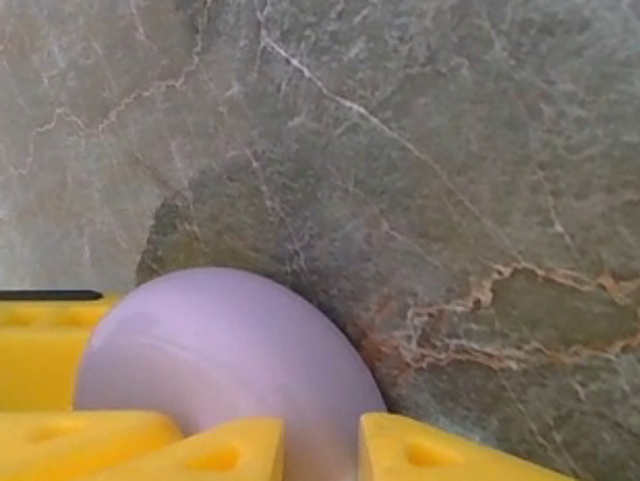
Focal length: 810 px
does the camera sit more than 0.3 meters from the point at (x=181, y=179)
no
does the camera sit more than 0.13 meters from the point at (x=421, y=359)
no
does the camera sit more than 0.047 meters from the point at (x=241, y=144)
yes
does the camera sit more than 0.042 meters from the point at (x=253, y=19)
yes
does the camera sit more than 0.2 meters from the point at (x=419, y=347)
no
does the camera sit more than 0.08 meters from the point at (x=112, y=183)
yes
